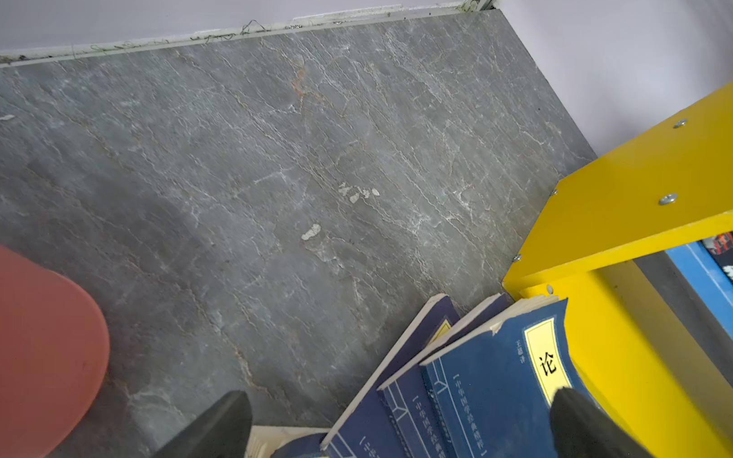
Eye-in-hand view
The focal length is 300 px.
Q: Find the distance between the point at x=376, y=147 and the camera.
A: Close to 288 millimetres.
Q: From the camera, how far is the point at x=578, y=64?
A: The point at x=578, y=64 sits about 458 millimetres away.
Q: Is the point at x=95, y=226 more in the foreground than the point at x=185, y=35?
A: yep
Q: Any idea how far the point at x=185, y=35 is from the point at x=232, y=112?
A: roughly 101 millimetres
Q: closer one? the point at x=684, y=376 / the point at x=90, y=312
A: The point at x=90, y=312 is closest.
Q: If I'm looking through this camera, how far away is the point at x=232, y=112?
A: Roughly 244 millimetres.
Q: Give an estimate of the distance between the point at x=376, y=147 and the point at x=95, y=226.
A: roughly 204 millimetres
